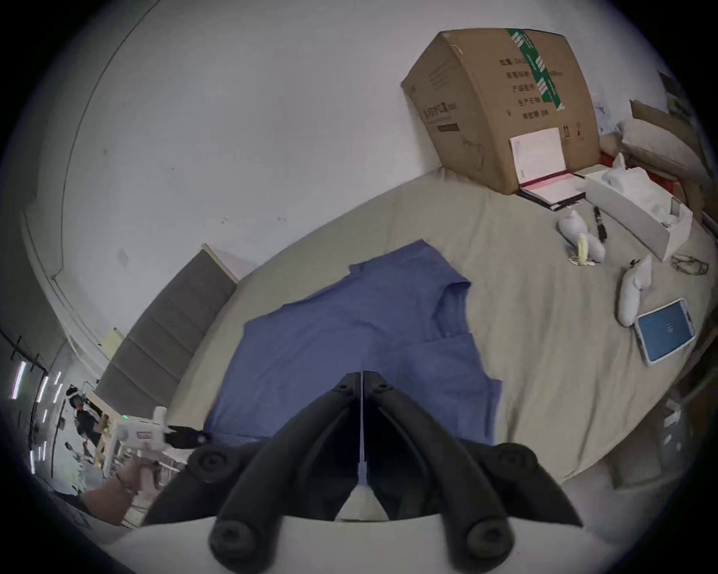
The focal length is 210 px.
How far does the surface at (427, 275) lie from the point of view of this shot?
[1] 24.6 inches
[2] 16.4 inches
[2]
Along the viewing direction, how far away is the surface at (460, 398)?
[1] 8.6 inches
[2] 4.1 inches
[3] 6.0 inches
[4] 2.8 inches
[1]
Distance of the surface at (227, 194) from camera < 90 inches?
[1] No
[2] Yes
[2]
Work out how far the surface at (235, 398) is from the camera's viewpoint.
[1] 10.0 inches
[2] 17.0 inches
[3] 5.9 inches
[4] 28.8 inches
[2]
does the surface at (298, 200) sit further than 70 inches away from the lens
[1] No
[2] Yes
[1]
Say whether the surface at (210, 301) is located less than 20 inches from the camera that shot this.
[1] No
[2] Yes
[1]
